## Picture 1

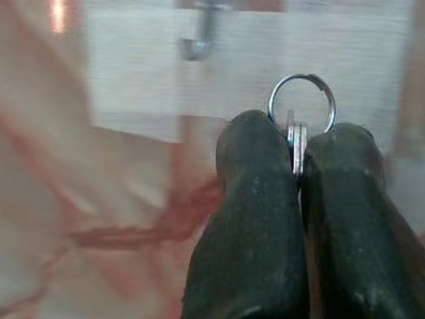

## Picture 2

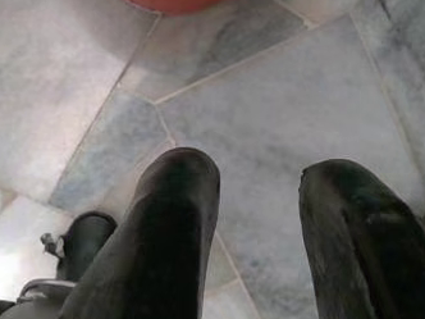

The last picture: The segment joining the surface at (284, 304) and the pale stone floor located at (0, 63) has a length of 47 cm.
